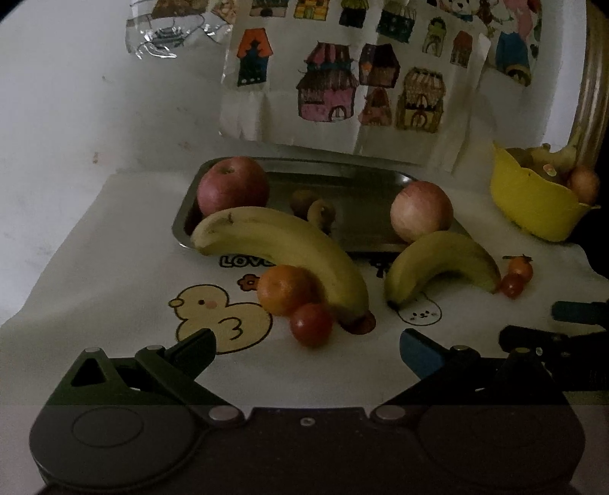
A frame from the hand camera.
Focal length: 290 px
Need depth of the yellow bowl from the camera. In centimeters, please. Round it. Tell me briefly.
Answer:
Looks like 29 centimeters.
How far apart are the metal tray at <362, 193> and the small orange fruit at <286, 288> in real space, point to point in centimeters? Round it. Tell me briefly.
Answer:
Approximately 24 centimeters.
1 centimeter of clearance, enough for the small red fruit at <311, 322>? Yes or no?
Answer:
No.
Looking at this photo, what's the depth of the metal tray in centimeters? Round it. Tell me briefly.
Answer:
Roughly 37 centimeters from the viewpoint.
